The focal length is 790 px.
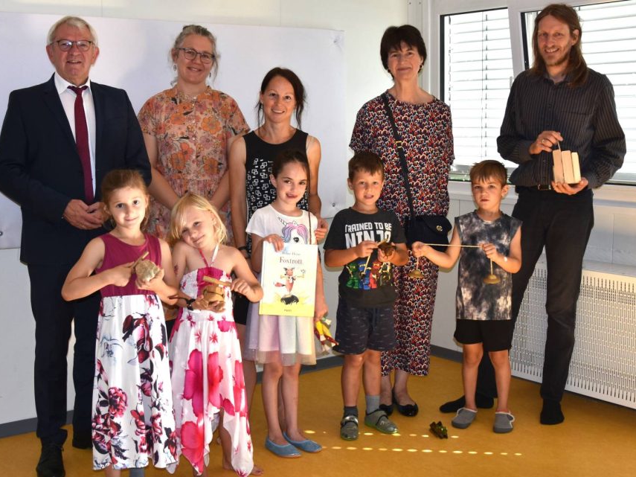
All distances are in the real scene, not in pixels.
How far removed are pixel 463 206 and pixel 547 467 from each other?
2036mm

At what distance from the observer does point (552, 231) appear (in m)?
3.79

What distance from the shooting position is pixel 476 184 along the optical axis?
143 inches

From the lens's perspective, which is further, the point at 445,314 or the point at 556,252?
the point at 445,314

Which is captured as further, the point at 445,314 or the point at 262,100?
the point at 445,314

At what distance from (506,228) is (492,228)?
7 cm

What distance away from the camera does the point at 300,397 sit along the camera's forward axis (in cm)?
427

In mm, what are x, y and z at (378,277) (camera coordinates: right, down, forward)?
(270, 175, 3498)

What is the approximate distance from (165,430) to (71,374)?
4.23 ft

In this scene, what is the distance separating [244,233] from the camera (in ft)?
11.4

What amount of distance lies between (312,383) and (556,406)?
134cm

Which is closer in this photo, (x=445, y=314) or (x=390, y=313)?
(x=390, y=313)

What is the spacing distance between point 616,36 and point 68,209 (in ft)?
9.63

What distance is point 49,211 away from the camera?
3.09 meters

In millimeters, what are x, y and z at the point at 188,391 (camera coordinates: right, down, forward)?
(-487, 574, 2965)

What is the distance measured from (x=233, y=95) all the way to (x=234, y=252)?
146 cm

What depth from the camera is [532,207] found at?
12.5 ft

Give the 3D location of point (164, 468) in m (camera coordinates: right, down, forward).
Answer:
(-0.60, 0.89, 3.06)

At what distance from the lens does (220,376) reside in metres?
2.99

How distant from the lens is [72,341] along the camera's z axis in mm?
3939

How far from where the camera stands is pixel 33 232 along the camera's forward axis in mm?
3213
